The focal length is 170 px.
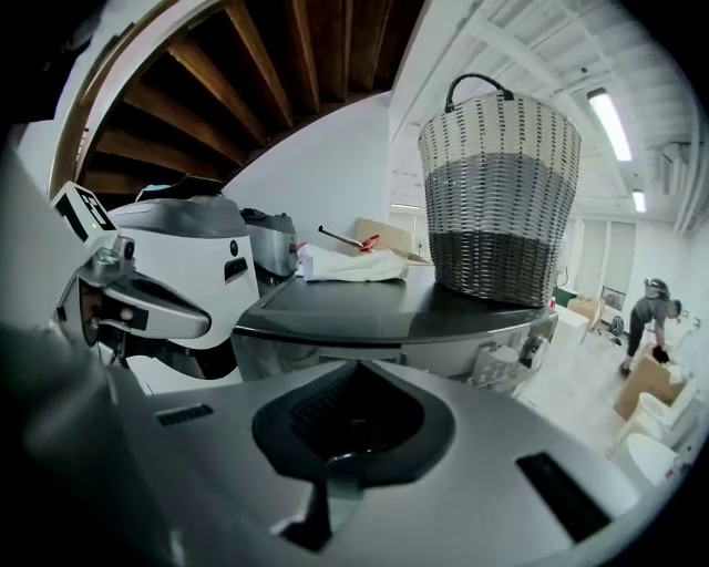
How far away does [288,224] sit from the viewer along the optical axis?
114.0 cm

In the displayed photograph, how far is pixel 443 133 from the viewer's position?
0.271 meters

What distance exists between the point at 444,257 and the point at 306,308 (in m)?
0.330

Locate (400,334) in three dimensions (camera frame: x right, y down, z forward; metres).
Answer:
(0.048, 0.066, 0.182)

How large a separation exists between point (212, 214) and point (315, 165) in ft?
4.338

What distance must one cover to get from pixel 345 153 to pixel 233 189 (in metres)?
1.154

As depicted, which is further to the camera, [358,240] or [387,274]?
[358,240]

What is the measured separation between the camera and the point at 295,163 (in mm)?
1317

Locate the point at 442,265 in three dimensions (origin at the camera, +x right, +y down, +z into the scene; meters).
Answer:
(0.207, -0.031, 0.385)

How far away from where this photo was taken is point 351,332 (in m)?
0.184

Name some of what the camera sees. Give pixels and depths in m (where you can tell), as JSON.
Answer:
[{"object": "woven basket", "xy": [497, 198], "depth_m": 0.238}, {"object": "person", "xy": [646, 318]}, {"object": "dark grey washing machine", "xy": [378, 311], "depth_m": 0.241}, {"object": "dial", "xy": [533, 353]}]

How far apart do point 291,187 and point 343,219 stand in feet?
1.933

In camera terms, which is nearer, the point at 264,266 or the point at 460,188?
the point at 460,188

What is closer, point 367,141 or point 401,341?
point 401,341

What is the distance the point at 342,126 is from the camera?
1.262 metres

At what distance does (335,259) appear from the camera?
17.80 inches

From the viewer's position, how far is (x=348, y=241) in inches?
40.49

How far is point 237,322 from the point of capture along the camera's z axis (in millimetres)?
181
